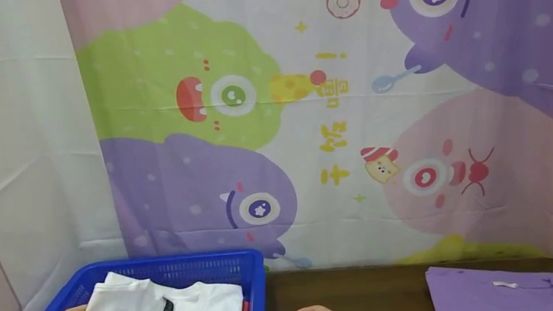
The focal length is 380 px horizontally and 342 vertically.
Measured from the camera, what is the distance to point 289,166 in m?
0.740

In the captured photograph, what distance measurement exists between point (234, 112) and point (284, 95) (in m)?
0.098

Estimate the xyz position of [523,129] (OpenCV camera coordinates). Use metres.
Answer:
(0.485, -0.058, 0.700)

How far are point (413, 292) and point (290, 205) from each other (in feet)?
1.036

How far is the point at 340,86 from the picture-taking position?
26.88 inches

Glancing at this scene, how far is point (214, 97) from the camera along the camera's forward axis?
684mm

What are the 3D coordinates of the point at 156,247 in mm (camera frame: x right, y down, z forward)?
(-254, 217, 820)

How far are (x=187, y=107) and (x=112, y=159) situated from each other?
208 millimetres

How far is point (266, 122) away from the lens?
2.296 ft

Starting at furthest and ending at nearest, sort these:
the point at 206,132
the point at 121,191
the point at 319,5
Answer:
the point at 121,191, the point at 206,132, the point at 319,5

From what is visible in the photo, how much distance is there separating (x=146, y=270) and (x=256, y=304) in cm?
28.5

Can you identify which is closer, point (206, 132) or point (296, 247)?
point (206, 132)

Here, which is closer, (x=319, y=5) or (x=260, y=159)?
(x=319, y=5)

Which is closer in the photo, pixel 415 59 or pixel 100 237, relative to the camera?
pixel 415 59

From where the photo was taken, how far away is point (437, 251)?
32.19 inches

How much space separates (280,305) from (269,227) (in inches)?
6.73

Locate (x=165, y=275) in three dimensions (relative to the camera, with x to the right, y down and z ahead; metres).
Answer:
(-0.224, 0.270, 0.778)

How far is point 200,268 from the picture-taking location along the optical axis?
0.767m

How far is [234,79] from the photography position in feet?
2.203

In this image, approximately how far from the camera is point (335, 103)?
0.693 m

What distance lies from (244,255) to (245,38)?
1.474ft

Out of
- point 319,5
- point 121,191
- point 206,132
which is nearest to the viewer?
point 319,5

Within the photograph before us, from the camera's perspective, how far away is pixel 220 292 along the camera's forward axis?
2.294 ft
